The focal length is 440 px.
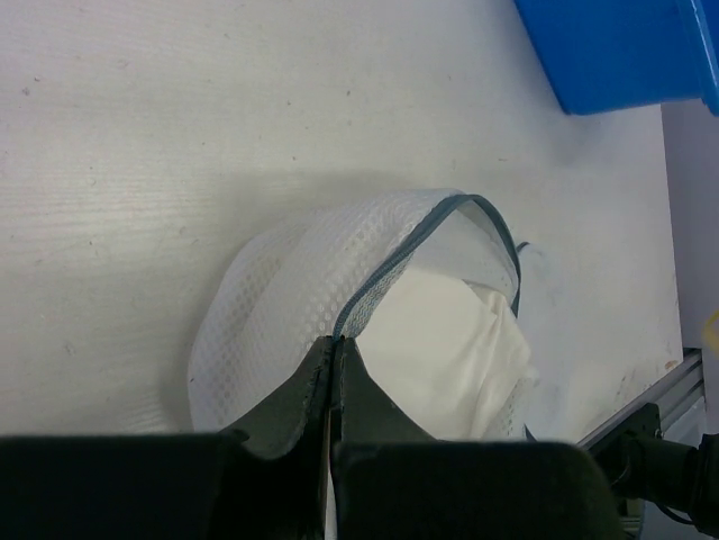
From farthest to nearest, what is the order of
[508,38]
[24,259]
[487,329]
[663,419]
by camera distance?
[663,419] > [508,38] > [487,329] > [24,259]

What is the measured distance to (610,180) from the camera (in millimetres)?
493

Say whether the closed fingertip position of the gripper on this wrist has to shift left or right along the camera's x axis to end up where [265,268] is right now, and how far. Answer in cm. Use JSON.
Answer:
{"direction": "left", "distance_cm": 3.4}

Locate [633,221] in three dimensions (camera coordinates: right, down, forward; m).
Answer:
(0.324, -0.064, 0.528)

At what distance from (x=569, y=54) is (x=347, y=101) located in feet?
0.796

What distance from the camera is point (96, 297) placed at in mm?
180

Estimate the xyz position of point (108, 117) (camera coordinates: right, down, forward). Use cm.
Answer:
(-11.1, -6.7, 18.5)

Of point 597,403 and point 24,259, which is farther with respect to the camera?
point 597,403

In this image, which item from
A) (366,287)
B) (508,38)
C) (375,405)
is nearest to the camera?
(375,405)

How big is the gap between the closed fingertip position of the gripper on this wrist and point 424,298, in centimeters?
8.6

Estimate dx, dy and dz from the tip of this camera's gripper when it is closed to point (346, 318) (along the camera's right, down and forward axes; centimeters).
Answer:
(0.2, -1.0, -0.8)

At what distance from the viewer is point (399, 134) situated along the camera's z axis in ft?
0.956

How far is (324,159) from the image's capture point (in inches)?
9.97

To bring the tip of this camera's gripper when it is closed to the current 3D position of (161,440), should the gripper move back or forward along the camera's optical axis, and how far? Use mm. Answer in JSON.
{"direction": "back", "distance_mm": 114}

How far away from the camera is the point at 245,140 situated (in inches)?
8.82

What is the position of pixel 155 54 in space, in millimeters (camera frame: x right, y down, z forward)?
(-97, -100, 198)

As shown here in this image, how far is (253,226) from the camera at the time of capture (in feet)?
0.737

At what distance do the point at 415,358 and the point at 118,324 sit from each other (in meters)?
0.137

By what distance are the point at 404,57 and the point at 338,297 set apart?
22.0 cm

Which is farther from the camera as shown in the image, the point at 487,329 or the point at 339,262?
the point at 487,329

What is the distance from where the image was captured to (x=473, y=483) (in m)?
0.032

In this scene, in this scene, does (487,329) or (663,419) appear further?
(663,419)

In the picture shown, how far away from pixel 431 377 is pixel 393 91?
0.186 m

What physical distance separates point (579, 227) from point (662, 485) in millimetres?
255

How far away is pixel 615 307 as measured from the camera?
0.490 meters

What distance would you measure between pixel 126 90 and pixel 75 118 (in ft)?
0.082

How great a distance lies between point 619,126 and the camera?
51.5cm
